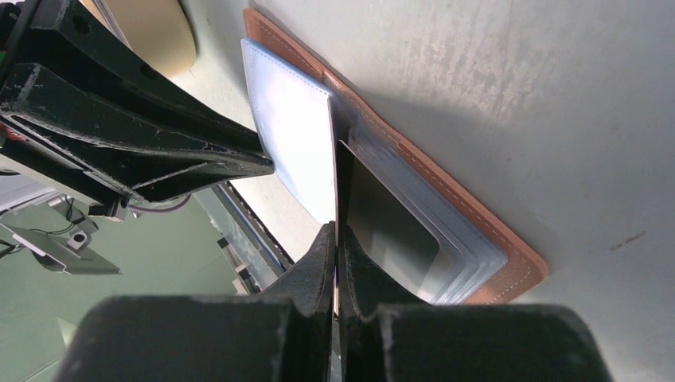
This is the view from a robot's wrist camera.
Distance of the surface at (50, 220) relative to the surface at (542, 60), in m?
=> 1.189 m
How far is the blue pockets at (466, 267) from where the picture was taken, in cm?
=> 10.5 cm
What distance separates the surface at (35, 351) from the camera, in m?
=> 1.301 m
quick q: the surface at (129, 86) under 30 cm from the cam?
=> Yes
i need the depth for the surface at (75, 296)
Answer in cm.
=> 133.9 cm
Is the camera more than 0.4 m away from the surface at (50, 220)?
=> Yes
